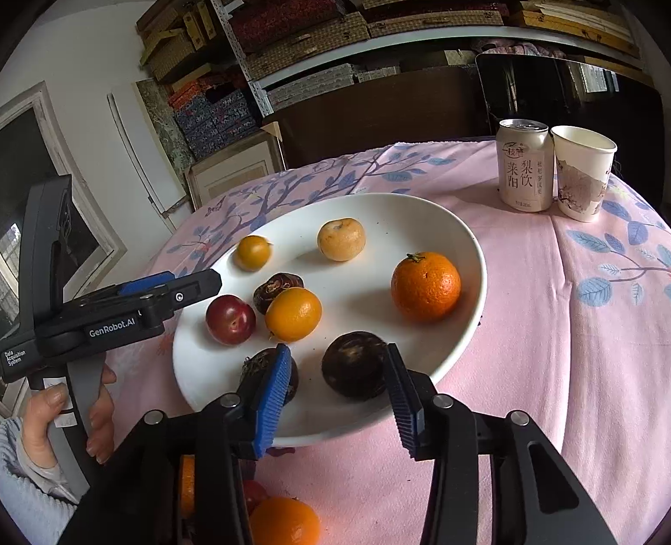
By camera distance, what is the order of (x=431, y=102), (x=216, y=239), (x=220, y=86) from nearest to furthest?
(x=216, y=239) < (x=431, y=102) < (x=220, y=86)

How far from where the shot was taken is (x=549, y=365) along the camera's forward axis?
0.376 ft

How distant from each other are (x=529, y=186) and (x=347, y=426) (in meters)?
0.26

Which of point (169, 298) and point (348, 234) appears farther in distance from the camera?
point (348, 234)

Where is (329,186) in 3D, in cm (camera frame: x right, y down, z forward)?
(-0.9, -13.6, 41.0)

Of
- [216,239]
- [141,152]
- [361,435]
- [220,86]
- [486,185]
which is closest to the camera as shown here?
[361,435]

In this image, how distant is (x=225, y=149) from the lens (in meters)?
1.17

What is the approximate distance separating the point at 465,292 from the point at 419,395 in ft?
0.30

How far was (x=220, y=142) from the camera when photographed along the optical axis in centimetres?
126.6

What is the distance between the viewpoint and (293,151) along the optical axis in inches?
43.89

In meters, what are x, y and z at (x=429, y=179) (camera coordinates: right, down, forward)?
(0.127, -0.127, 0.331)

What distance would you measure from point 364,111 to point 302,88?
309 millimetres

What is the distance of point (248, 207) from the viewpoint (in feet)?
1.55

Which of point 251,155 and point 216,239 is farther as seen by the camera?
point 251,155

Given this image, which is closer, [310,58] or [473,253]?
[473,253]

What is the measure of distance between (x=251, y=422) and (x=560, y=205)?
12.48 inches

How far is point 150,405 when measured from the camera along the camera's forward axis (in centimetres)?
19.3

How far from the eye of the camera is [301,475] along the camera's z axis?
0.12 metres

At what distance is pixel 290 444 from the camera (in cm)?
10.4

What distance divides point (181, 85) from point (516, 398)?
71.01 inches

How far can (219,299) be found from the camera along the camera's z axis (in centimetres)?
19.9

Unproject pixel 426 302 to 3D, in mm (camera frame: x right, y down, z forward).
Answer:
(53, 17, 148)

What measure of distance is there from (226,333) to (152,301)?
0.09 meters
